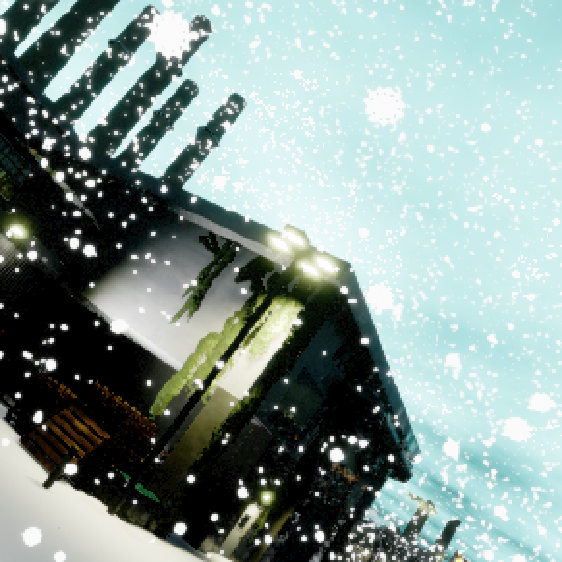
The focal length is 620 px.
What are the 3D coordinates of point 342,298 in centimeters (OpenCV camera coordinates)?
(200, 63, 2171)

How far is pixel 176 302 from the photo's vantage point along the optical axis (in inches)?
915

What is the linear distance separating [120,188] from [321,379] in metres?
11.9

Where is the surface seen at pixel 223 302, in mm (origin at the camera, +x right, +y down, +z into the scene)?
(-2256, 810, 22625)

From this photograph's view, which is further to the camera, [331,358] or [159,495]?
[331,358]

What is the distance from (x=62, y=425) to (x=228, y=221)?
957 centimetres

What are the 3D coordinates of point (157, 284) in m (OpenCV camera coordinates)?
(-4.98, 0.18, 23.94)

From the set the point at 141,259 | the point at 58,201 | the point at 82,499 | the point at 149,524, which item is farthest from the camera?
the point at 141,259

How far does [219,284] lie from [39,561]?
14150mm

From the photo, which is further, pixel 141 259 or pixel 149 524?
pixel 141 259

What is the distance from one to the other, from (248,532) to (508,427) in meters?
23.6

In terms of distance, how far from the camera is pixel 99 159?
1075 inches

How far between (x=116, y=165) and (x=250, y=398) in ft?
41.9

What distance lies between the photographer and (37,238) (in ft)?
73.8

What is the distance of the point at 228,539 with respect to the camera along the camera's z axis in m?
24.8

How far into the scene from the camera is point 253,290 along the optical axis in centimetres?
2241

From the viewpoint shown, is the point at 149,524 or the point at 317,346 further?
the point at 317,346

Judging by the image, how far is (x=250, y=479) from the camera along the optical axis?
75.2 ft

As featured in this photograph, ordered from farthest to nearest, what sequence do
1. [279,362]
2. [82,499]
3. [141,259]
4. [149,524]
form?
[141,259]
[279,362]
[149,524]
[82,499]

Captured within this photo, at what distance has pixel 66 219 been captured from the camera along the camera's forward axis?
2329 cm

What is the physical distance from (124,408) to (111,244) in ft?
29.0

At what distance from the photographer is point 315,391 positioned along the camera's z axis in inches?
1013

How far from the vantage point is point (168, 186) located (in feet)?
82.4
